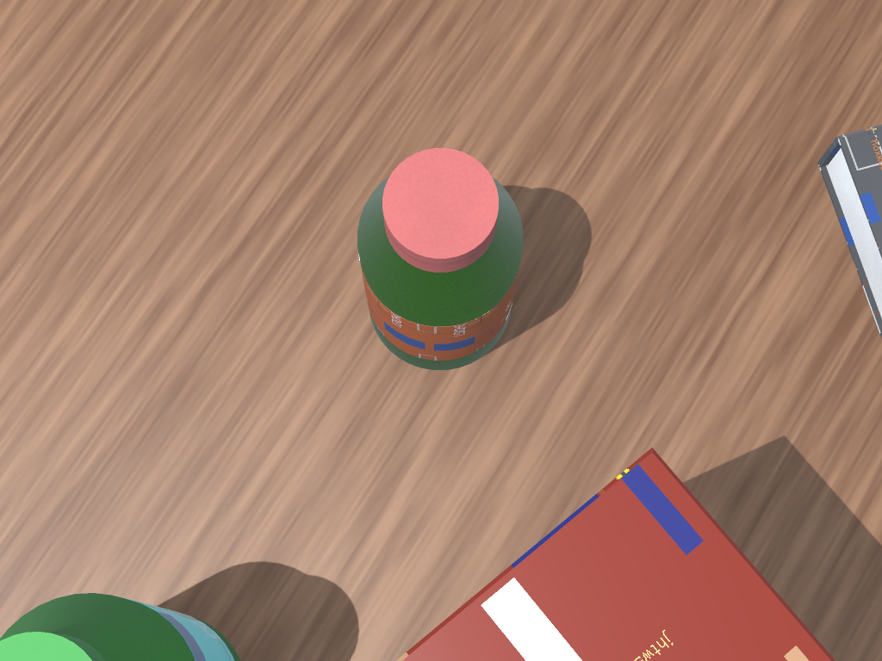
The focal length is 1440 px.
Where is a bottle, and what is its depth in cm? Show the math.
Location: (440, 259)
Endpoints: (359, 259), (520, 259)
Size in the image = 520 - 359 = 161 px
True size ≈ 4.4 cm
Depth = focal length * true size / size in the image = 1440 * 4.4 / 161 = 39.4 cm
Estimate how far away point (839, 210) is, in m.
0.473
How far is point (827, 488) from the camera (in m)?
0.453
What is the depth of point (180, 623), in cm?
37.2
